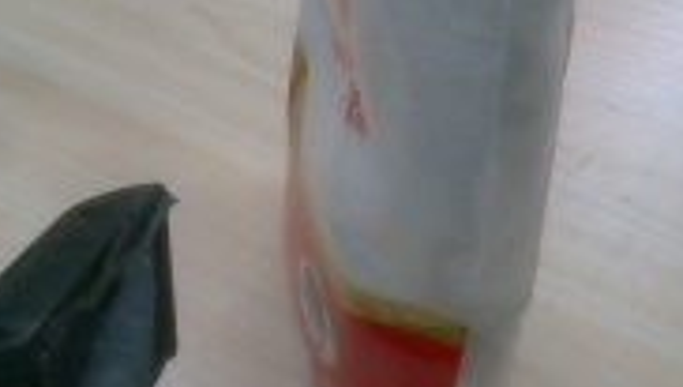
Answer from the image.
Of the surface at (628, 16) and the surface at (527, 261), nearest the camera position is the surface at (527, 261).
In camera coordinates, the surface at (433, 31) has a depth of 0.093 meters.
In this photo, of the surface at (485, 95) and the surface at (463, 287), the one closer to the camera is the surface at (485, 95).
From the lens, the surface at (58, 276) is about 0.076 meters away.
